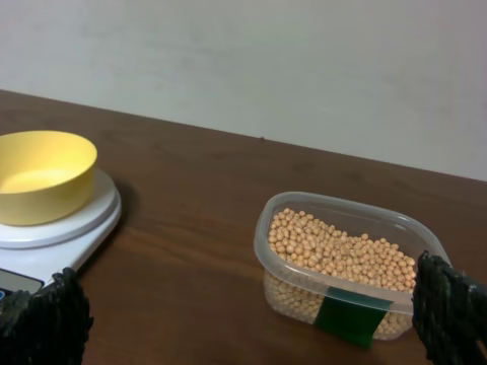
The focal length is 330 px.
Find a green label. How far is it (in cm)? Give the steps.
Position in the image: (348, 319)
Edge pixels: (322, 302), (378, 325)
Span in pixels = sqrt((378 - 322)^2 + (325 - 302)^2) = 61 px
True span ≈ 4.6 cm
Depth = focal length * true span / span in pixels = 330 * 4.6 / 61 = 24.9 cm
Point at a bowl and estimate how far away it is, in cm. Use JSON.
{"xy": [23, 173], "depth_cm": 34.1}
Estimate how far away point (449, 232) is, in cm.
42.9
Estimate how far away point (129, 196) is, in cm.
41.8
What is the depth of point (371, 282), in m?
0.275
